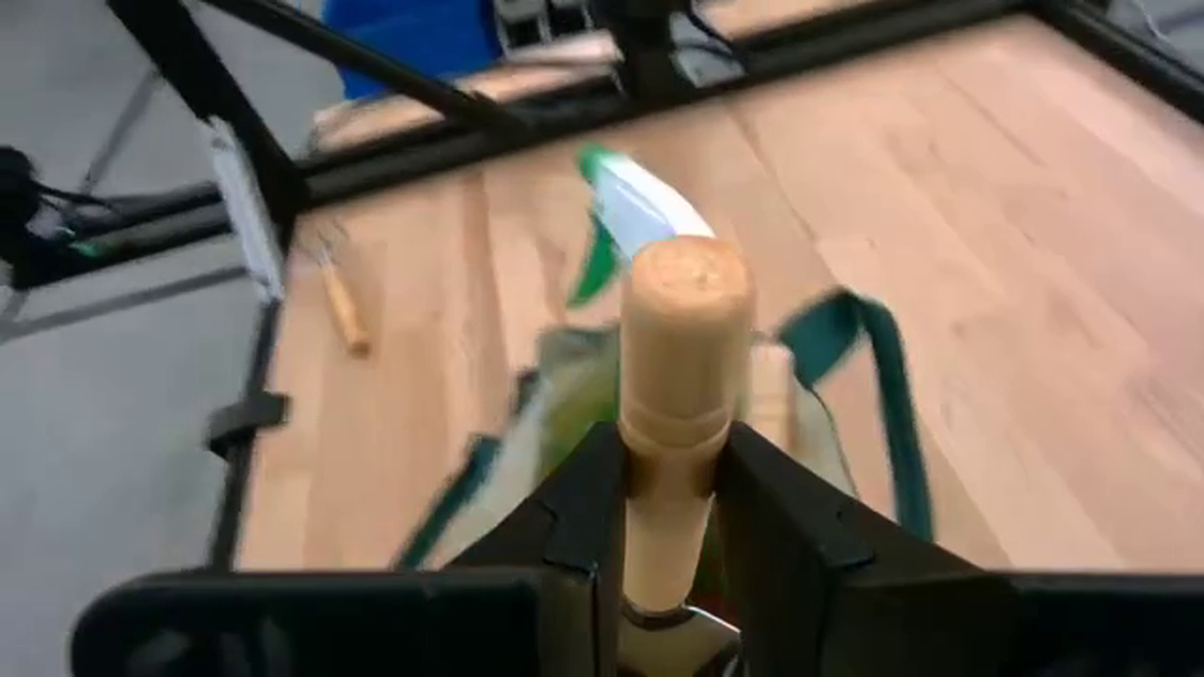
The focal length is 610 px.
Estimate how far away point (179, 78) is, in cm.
48.2
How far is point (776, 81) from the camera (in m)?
0.586
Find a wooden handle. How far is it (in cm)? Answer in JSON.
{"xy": [687, 284], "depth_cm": 7.7}
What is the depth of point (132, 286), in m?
2.169
